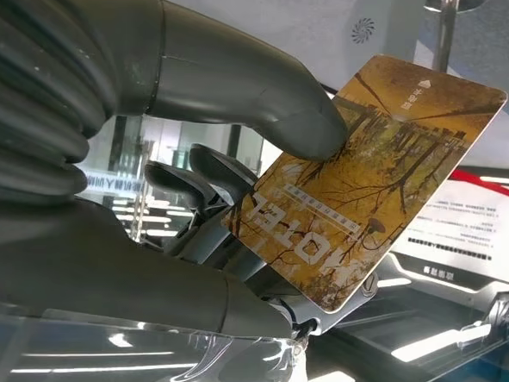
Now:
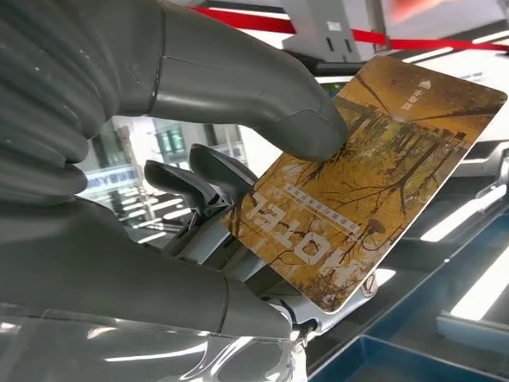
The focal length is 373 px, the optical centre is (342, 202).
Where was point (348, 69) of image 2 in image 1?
hidden
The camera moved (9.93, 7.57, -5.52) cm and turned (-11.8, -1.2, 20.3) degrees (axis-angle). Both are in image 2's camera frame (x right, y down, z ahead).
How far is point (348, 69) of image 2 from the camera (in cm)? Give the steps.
Match in image 1: hidden, so can't triangulate
Depth by eye ~ 126.8 cm
